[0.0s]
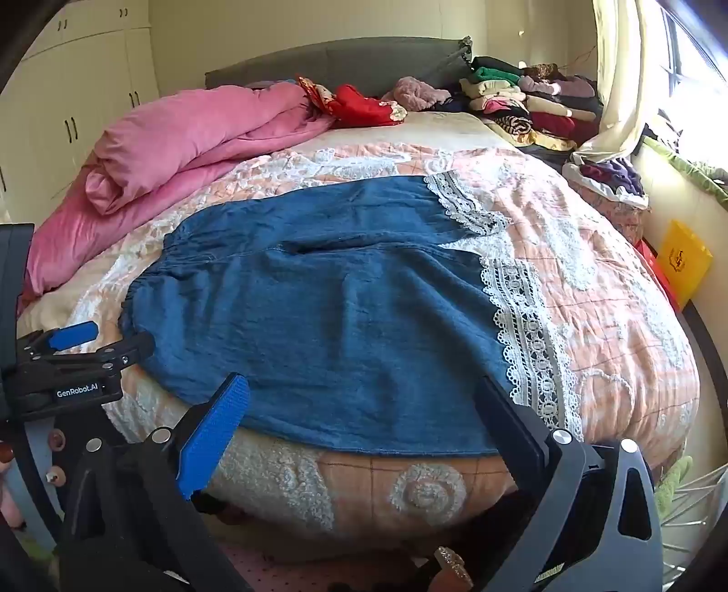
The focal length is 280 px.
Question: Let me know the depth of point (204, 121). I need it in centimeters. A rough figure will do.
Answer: around 50 centimeters

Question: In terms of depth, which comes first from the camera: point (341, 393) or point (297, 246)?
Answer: point (341, 393)

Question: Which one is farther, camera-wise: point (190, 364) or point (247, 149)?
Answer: point (247, 149)

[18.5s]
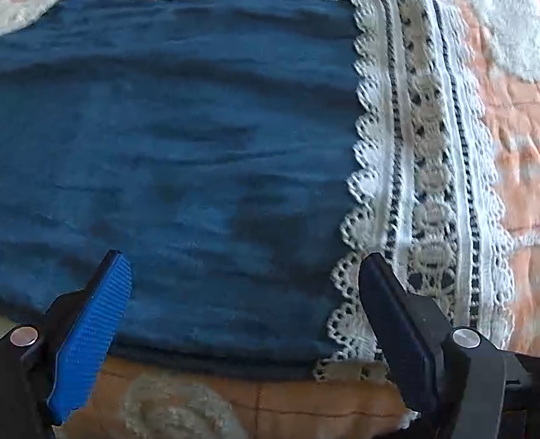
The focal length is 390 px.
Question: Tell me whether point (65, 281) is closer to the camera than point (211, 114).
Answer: yes

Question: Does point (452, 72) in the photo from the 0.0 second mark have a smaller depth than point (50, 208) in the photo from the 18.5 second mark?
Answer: no

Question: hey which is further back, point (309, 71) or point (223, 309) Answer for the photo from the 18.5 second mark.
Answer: point (309, 71)

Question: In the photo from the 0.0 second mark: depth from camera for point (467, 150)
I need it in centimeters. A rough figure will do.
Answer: around 68 centimeters

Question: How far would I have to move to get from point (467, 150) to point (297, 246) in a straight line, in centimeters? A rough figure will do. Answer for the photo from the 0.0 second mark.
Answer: around 64 centimeters

